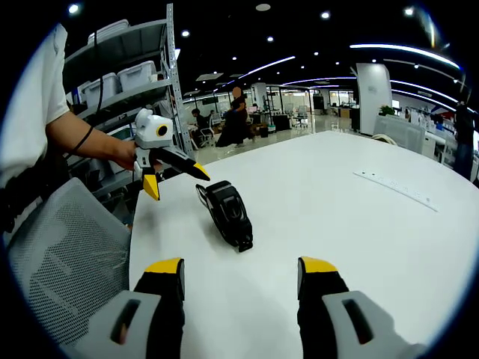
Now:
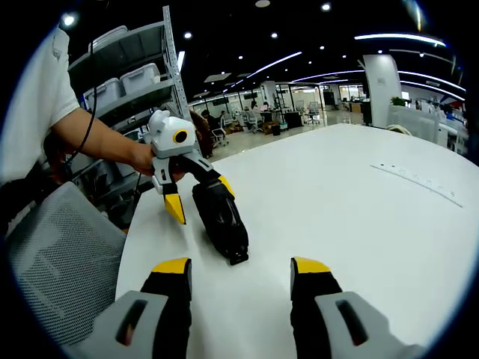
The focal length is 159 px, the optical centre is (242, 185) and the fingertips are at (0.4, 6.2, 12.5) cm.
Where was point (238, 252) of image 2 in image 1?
[245, 241]
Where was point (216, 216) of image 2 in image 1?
[230, 212]
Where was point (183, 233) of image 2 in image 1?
[188, 229]
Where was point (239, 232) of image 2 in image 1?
[245, 225]
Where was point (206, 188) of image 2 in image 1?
[219, 190]
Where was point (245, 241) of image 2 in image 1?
[249, 232]
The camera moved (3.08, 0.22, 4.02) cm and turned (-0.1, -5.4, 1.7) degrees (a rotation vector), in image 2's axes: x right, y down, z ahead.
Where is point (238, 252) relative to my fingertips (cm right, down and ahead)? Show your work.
Match in image 1: (245, 241)
Lens distortion: small
Without the rotation = (245, 241) rotated by (0.1, 5.4, -1.7) degrees = (262, 241)
Parallax in x = 262 - 238 = 24 px
Pixels from centre = 262 - 242 = 20 px
Depth = (focal length * move right - pixels from centre * move ahead) / parallax = (159 * 3.08 - 20 * 4.02) / 24 = (489.72 - 80.4) / 24 = 409.32 / 24 = 17.1 cm
Right of the camera: about -0.4 cm
Down from the camera: about 7.7 cm
From the fingertips = (right, down, depth) - fingertips = (-0.4, 7.7, 17.1) - (0.4, 6.2, 12.5) = (-0.8, 1.5, 4.6) cm
Between the fingers? no
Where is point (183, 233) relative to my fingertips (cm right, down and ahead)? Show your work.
Match in image 1: (188, 229)
Lens distortion: too large to triangulate
Depth by eye: about 25.1 cm
Right of the camera: about -10.1 cm
Down from the camera: about 8.3 cm
From the fingertips = (right, down, depth) - fingertips = (-10.1, 8.3, 25.1) - (0.4, 6.2, 12.5) = (-10.5, 2.1, 12.6) cm
Between the fingers? no
